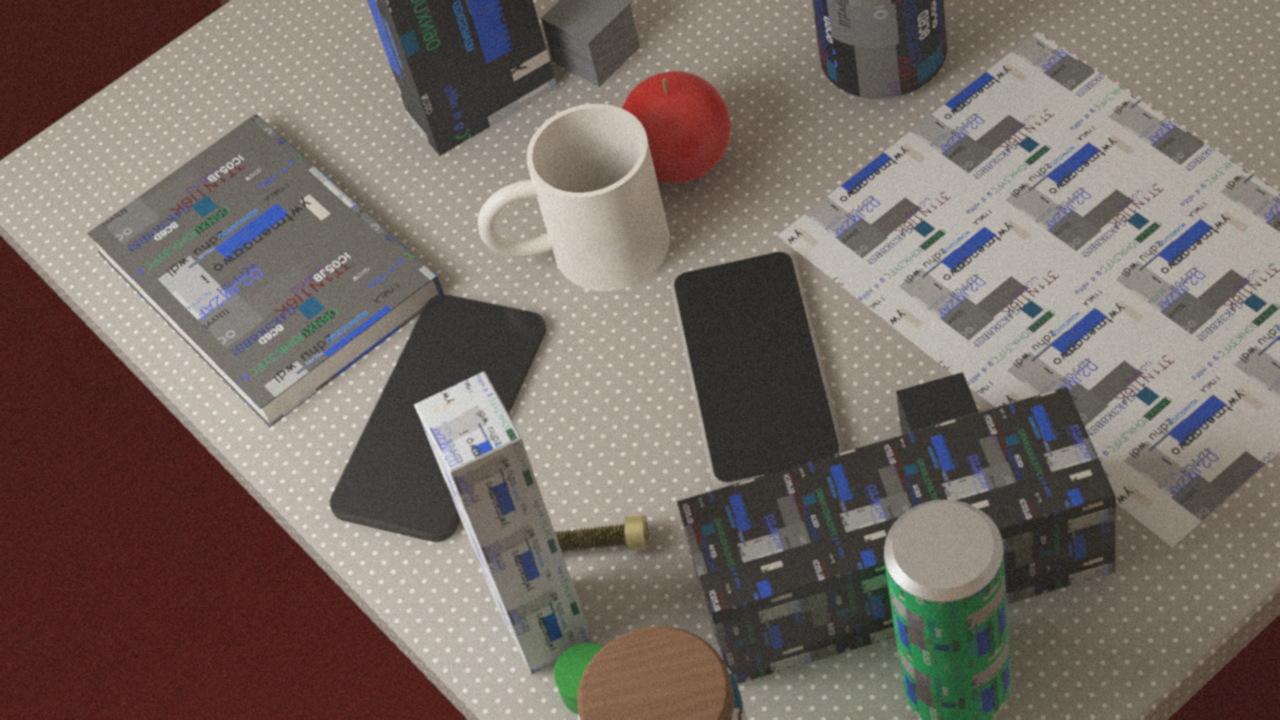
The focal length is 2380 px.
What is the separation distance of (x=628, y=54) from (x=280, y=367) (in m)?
0.298

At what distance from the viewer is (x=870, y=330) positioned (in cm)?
130.5

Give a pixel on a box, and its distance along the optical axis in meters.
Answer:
[505,519], 1.104 meters

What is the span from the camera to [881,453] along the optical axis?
1169 mm

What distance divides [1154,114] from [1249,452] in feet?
0.774

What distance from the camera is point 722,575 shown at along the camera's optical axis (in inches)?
44.99

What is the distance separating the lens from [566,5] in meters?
1.434

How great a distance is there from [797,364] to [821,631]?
0.585ft

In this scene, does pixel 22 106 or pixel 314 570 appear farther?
pixel 22 106

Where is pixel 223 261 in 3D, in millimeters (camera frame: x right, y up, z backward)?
(-242, 57, -1383)

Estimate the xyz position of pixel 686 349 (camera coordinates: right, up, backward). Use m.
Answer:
(0.026, 0.006, -1.307)

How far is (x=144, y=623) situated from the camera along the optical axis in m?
2.114

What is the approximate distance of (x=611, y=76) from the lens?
144.7cm

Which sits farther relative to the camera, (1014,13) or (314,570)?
(314,570)

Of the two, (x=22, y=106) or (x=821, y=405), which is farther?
(x=22, y=106)

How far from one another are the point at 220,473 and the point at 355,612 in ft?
0.698

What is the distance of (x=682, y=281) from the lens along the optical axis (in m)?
1.335

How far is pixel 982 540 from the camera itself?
3.482ft

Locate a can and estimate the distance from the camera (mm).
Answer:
(950, 611), 1058 mm
